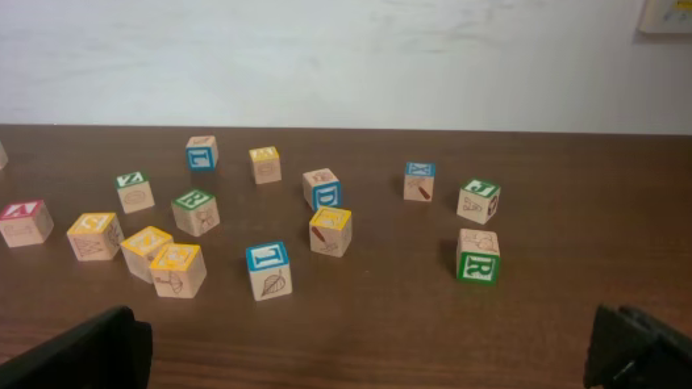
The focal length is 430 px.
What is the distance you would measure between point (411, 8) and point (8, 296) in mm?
518

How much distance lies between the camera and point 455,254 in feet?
1.254

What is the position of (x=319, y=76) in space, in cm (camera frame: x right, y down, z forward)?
(-3.8, -16.6, 59.4)

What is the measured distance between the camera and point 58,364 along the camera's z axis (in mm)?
68

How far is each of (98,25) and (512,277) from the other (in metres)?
0.604

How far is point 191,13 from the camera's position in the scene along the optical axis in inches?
21.96

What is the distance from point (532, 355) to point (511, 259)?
100 millimetres

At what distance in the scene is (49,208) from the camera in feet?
1.492

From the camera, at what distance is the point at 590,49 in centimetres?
55.1

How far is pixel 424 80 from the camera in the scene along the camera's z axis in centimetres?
58.7

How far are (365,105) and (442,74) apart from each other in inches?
4.59

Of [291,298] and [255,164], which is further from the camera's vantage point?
[255,164]

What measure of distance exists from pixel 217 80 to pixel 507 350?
50.5 centimetres

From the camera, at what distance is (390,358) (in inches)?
11.48

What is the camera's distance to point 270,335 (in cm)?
30.8

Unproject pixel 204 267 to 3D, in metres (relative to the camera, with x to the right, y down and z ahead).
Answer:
(-0.116, 0.060, 0.353)

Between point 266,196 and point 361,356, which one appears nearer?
point 361,356

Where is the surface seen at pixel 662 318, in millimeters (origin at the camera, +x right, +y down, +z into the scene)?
(235, 92, 317)

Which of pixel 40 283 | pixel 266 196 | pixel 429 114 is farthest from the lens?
pixel 429 114

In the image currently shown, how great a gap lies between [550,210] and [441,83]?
0.791 feet

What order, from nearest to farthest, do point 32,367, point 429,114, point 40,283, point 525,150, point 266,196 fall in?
point 32,367 < point 40,283 < point 266,196 < point 525,150 < point 429,114

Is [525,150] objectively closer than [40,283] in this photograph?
No

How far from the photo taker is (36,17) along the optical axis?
571 millimetres
